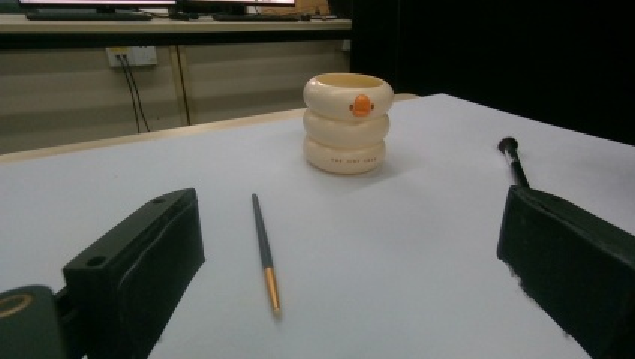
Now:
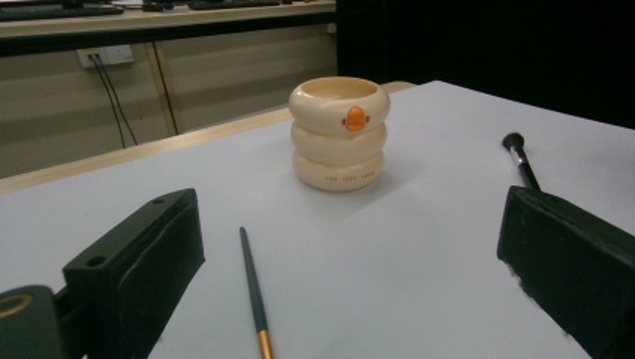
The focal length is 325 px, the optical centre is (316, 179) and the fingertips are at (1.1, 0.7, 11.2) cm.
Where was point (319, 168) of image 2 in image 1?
[327, 151]
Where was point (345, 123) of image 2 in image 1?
[352, 108]
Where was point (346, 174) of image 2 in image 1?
[351, 157]
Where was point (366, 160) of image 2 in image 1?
[369, 147]
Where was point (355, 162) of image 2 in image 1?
[360, 147]
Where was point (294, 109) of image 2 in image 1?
[308, 98]
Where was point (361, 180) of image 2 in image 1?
[364, 164]
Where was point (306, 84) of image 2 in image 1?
[320, 76]
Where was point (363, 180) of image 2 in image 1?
[365, 164]
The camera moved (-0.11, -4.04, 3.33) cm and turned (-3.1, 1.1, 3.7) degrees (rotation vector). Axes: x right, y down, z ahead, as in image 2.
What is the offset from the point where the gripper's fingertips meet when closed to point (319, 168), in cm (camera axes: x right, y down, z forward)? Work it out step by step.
In image 1: (327, 151)
Lens distortion: small
With the camera's turn undone = (327, 151) rotated by (3.1, -1.1, -3.7) degrees = (318, 133)
Shift in y = 133 − 168 = -35 px
Pixels from centre = 133 − 179 = -46 px
Depth = (focal length × move down − pixels from centre × move ahead) / shift = (325 × (-4.04) − (-46) × 3.33) / (-35) = (-1313 − (-153.18)) / (-35) = -1159.82 / (-35) = 33.1 cm
Right of the camera = (x − centre x) × depth / focal length = (319 − 316) × 33.1 / 325 = 0.3 cm
Down from the camera = (y − centre y) × depth / focal length = (168 − 179) × 33.1 / 325 = -1.1 cm
Offset = (right, down, depth) − fingertips = (0.3, -1.1, 33.1) − (1.1, 0.7, 11.2) = (-0.8, -1.8, 21.9) cm
Between the fingers? no
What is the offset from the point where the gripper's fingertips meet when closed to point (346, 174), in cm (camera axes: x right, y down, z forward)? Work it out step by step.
In image 1: (351, 157)
Lens distortion: small
With the camera's turn undone = (351, 157) rotated by (3.1, -1.1, -3.7) degrees = (343, 137)
Shift in y = 137 − 174 = -37 px
Pixels from centre = 137 − 179 = -42 px
Depth = (focal length × move down − pixels from centre × move ahead) / shift = (325 × (-4.04) − (-42) × 3.33) / (-37) = (-1313 − (-139.86)) / (-37) = -1173.14 / (-37) = 31.7 cm
Right of the camera = (x − centre x) × depth / focal length = (346 − 316) × 31.7 / 325 = 2.9 cm
Down from the camera = (y − centre y) × depth / focal length = (174 − 179) × 31.7 / 325 = -0.5 cm
Offset = (right, down, depth) − fingertips = (2.9, -0.5, 31.7) − (1.1, 0.7, 11.2) = (1.8, -1.2, 20.5) cm
Between the fingers? no
